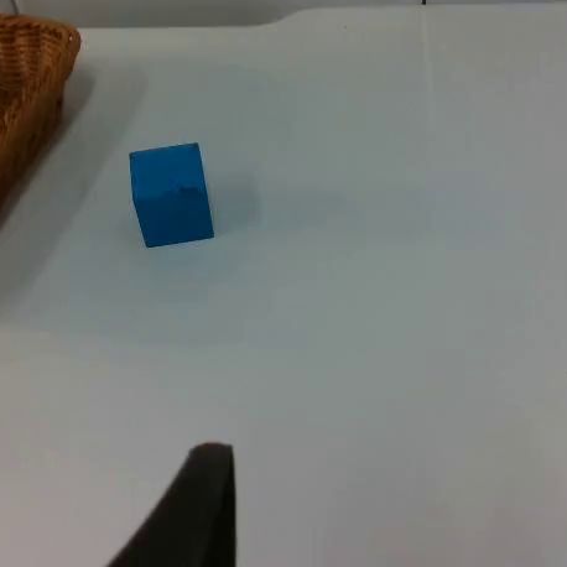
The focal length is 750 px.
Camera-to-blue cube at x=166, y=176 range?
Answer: 51.0 cm
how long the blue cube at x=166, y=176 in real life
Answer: 6.6 cm
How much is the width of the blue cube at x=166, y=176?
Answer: 4.7 cm
